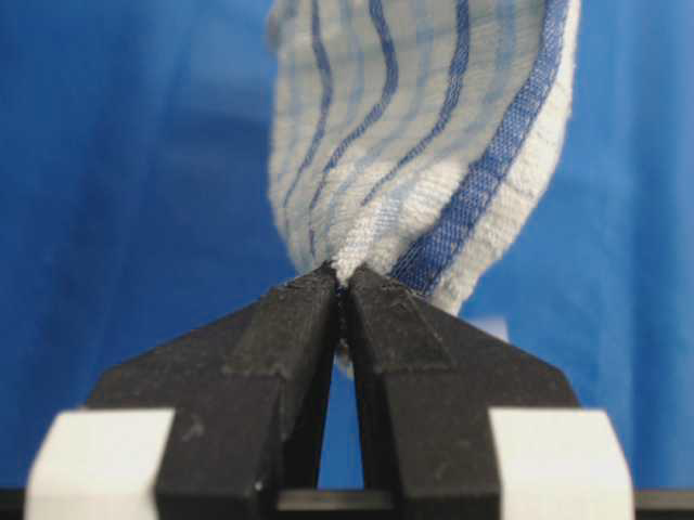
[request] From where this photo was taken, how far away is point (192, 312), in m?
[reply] 0.391 m
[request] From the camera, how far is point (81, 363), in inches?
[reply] 15.0 in
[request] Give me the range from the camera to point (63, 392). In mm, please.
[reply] 377 mm
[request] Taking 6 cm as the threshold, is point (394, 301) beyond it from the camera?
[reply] Yes
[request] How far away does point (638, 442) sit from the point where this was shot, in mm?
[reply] 370 mm
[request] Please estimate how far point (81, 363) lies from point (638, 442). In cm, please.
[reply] 30.6 cm
